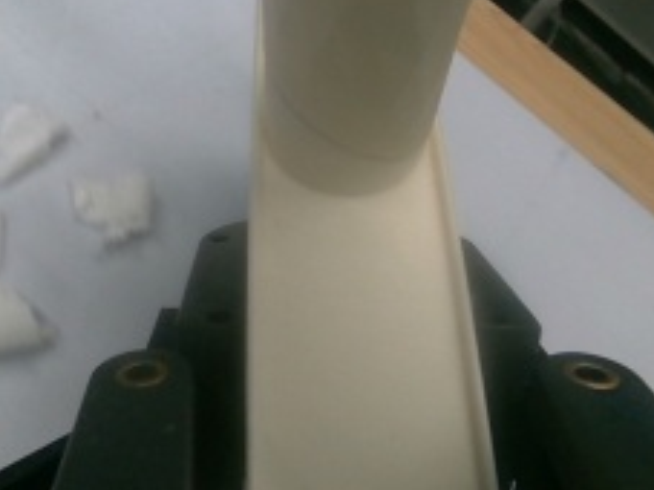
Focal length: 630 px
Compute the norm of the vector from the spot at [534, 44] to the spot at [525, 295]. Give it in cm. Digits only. 18.6
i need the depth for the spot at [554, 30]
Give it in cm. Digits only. 146.7
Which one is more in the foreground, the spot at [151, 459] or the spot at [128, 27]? spot at [151, 459]
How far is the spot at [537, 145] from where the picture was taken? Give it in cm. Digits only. 26.4
